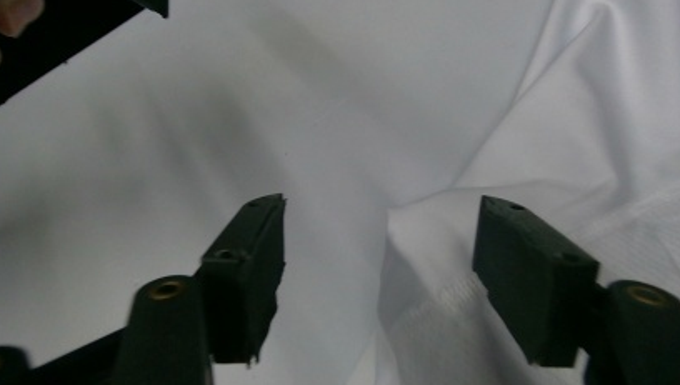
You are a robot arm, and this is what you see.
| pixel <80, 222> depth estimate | 21.9 cm |
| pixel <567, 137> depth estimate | 15.7 cm |
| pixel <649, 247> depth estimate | 13.0 cm |
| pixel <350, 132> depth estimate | 19.1 cm |
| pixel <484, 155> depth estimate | 16.5 cm |
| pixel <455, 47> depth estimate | 19.6 cm |
